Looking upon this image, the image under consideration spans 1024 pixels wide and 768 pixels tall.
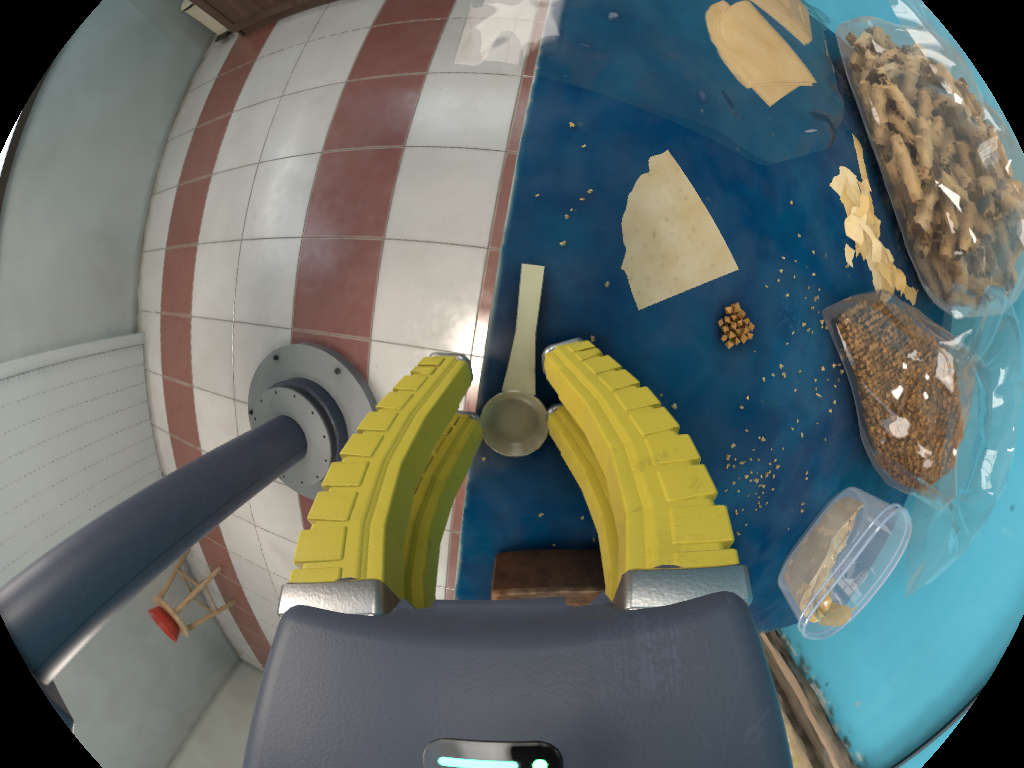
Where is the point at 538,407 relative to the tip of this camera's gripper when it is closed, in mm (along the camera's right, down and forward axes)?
(13, 5, 8)

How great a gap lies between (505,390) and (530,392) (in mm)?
11

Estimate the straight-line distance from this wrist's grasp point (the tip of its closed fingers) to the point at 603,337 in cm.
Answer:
5.0

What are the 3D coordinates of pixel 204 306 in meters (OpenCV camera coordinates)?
(-1.188, -0.299, 0.901)

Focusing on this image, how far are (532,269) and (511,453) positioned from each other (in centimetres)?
8.5

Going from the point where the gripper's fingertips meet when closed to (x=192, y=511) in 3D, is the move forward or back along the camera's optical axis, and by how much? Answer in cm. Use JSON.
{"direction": "forward", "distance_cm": 25.7}

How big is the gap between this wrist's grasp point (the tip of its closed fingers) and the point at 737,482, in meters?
0.147

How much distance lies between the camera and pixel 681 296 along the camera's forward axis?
5.71 inches

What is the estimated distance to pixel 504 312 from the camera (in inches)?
5.91

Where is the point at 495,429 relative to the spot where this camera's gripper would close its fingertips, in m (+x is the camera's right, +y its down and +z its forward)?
(-0.008, 0.016, 0.014)

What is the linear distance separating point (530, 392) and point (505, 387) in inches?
0.44

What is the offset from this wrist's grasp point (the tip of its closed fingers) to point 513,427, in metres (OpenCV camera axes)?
(0.001, 0.015, 0.014)

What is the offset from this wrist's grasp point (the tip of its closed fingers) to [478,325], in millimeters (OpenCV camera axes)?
(-89, -162, 747)

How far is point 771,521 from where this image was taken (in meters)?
0.172

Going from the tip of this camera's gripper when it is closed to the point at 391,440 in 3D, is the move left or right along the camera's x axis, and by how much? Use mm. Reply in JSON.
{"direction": "left", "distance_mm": 35}

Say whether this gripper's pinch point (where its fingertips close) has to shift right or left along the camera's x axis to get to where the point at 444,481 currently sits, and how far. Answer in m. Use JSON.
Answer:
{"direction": "left", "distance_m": 0.025}

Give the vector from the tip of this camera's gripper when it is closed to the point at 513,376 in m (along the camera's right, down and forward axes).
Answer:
(0.001, -0.009, 0.001)

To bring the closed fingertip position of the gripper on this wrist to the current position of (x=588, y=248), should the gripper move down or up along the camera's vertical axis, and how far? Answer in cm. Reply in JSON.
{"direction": "up", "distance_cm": 6.7}

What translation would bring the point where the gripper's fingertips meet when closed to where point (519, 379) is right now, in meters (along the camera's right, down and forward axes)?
(0.004, -0.007, 0.001)

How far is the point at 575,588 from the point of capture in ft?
0.475
